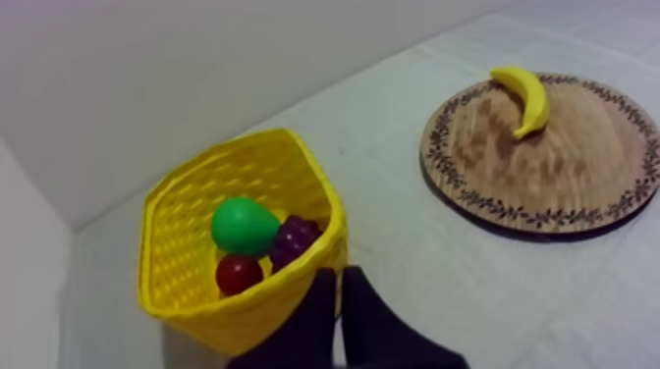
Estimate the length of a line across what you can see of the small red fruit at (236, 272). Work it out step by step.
Real size: about 4.5 cm
Endpoints: (217, 282), (258, 261)
Size in the image = sqrt((258 - 217)^2 + (282 - 261)^2) = 46 px
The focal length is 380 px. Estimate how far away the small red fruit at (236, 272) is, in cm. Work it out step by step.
Distance = focal length * real size / size in the image = 380 * 4.5 / 46 = 37.2 cm
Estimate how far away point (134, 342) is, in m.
0.380
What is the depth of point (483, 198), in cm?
34.8
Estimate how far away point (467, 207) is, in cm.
34.8
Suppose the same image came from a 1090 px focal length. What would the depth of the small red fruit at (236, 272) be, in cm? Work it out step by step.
Distance = focal length * real size / size in the image = 1090 * 4.5 / 46 = 106.6 cm
